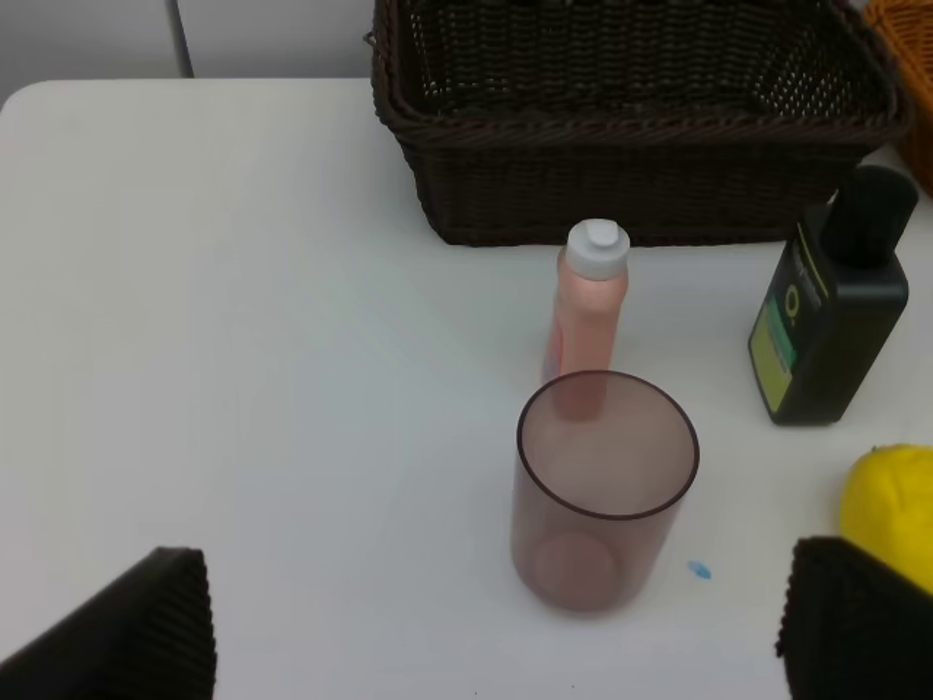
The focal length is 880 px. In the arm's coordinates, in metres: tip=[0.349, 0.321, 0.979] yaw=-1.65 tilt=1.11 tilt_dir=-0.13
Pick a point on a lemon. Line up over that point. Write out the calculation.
Lemon: at (885, 514)
Spot straight below the gripper: below the image
Offset right in the image: about 0.191 m
Offset up in the image: about 0.136 m
Image right, in the arm's axes = (cos(yaw), sin(yaw)) = (cos(-1.65), sin(-1.65)) = (-0.079, -0.997)
Image up, in the arm's axes = (-sin(yaw), cos(yaw)) = (0.997, -0.079)
Move = offset right * image right + offset up * image up = 0.191 * (-0.079, -0.997) + 0.136 * (0.997, -0.079) = (0.121, -0.201) m
Goal = tip + move = (0.349, 0.321) + (0.121, -0.201) = (0.470, 0.120) m
Length of the move = sqrt(0.121^2 + (-0.201)^2) = 0.235 m
Lined up already (within 0.02 m)? 0.235 >= 0.02, so no
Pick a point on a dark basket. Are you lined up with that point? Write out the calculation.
Dark basket: at (691, 123)
Spot straight below the gripper: below the image
Offset right in the image: about 0.131 m
Offset up in the image: about 0.348 m
Image right, in the arm's axes = (cos(yaw), sin(yaw)) = (cos(-1.65), sin(-1.65)) = (-0.079, -0.997)
Image up, in the arm's axes = (-sin(yaw), cos(yaw)) = (0.997, -0.079)
Move = offset right * image right + offset up * image up = 0.131 * (-0.079, -0.997) + 0.348 * (0.997, -0.079) = (0.337, -0.158) m
Goal = tip + move = (0.349, 0.321) + (0.337, -0.158) = (0.686, 0.163) m
Length of the move = sqrt(0.337^2 + (-0.158)^2) = 0.372 m
Lined up (within 0.02 m)? 0.372 >= 0.02, so no
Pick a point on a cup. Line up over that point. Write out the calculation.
Cup: at (604, 474)
Spot straight below the gripper: below the image
Offset right in the image: about 0.071 m
Offset up in the image: about 0.146 m
Image right, in the arm's axes = (cos(yaw), sin(yaw)) = (cos(-1.65), sin(-1.65)) = (-0.079, -0.997)
Image up, in the arm's axes = (-sin(yaw), cos(yaw)) = (0.997, -0.079)
Move = offset right * image right + offset up * image up = 0.071 * (-0.079, -0.997) + 0.146 * (0.997, -0.079) = (0.140, -0.082) m
Goal = tip + move = (0.349, 0.321) + (0.140, -0.082) = (0.489, 0.239) m
Length of the move = sqrt(0.140^2 + (-0.082)^2) = 0.162 m
Lined up already (within 0.02 m)? 0.162 >= 0.02, so no
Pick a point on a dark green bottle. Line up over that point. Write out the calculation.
Dark green bottle: at (834, 305)
Spot straight below the gripper: below the image
Offset right in the image: about 0.173 m
Offset up in the image: about 0.214 m
Image right, in the arm's axes = (cos(yaw), sin(yaw)) = (cos(-1.65), sin(-1.65)) = (-0.079, -0.997)
Image up, in the arm's axes = (-sin(yaw), cos(yaw)) = (0.997, -0.079)
Move = offset right * image right + offset up * image up = 0.173 * (-0.079, -0.997) + 0.214 * (0.997, -0.079) = (0.200, -0.189) m
Goal = tip + move = (0.349, 0.321) + (0.200, -0.189) = (0.549, 0.132) m
Length of the move = sqrt(0.200^2 + (-0.189)^2) = 0.275 m
Lined up already (within 0.02 m)? 0.275 >= 0.02, so no
